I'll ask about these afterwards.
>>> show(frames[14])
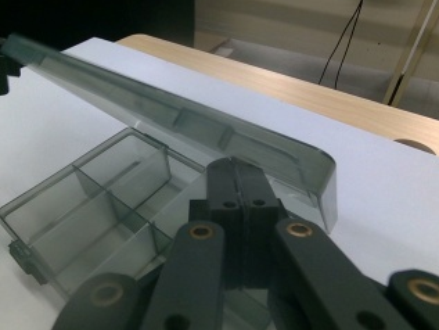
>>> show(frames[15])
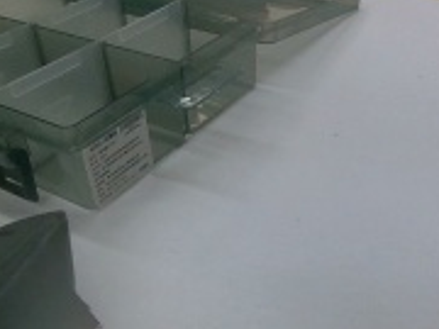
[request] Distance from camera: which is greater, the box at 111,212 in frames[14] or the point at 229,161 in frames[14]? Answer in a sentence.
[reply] Of the box at 111,212 in frames[14] and the point at 229,161 in frames[14], the one with the larger depth is the box at 111,212 in frames[14].
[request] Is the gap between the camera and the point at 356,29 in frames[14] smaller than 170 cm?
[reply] Yes.
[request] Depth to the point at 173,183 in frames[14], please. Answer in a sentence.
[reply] By my estimate, the point at 173,183 in frames[14] is 28 cm from the camera.
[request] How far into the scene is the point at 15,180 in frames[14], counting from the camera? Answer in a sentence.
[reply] Seen from the camera, the point at 15,180 in frames[14] lies at a depth of 29 cm.
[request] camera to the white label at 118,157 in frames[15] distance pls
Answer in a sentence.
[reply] The distance between the lens and the white label at 118,157 in frames[15] is 22 cm.
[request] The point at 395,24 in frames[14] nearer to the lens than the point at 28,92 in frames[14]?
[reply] No.
